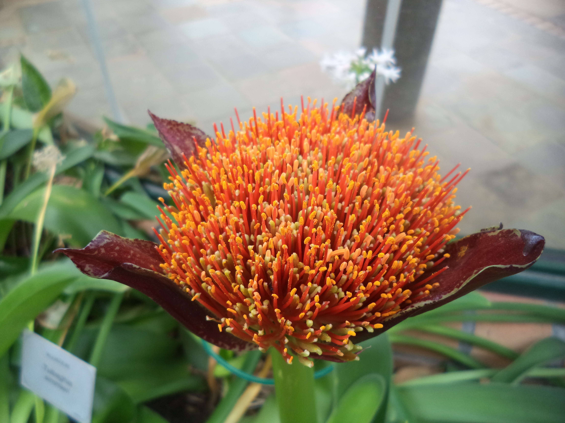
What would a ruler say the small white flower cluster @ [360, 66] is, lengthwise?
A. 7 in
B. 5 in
B.
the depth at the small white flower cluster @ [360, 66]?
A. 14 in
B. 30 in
B.
